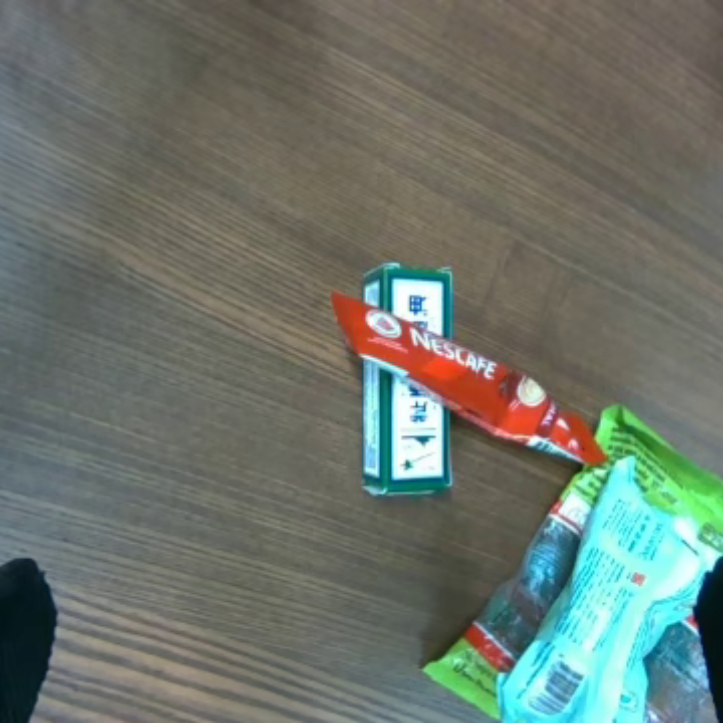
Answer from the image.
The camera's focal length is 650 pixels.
Question: From the tips of the fingers, how far forward along the approach axis is the red sachet, in inches? Tell me briefly.
Answer: 7.0 inches or so.

Question: Based on this wrist cam shot, is the red sachet left of where the TCP is now? Answer yes or no.
Answer: No.

